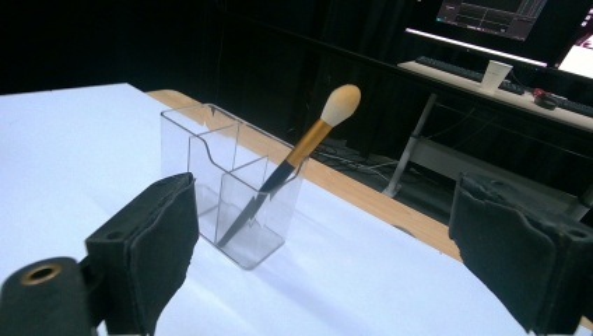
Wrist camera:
> Report the depth difference of the point at column 399, row 104 with respect to the point at column 481, row 164. Answer in a sentence.
It's 0.50 meters deeper.
> The monitor @ column 504, row 14 — depth? Tell me briefly.
Somewhere near 1.26 meters.
> Estimate depth: the paper cup @ column 495, row 74. Tell me briefly.
Roughly 1.06 meters.
> Give an estimate of the distance between the paper cup @ column 495, row 74 and the monitor @ column 504, row 14. Tell me briefly.
Best guess: 0.41 meters.
> Say the depth of the point at column 428, row 171. Tell me briefly.
Somewhere near 2.05 meters.
> Which one is less deep in the scene, the point at column 476, row 130 or the point at column 165, row 276? Answer in a sentence.
The point at column 165, row 276 is closest.
> Where along the depth axis is the point at column 553, row 87, counting from the camera? Answer in a sentence.
I'd say 1.29 meters.
> The point at column 262, row 108 is how far from the camera? Tell me briefly.
Estimated at 1.72 meters.
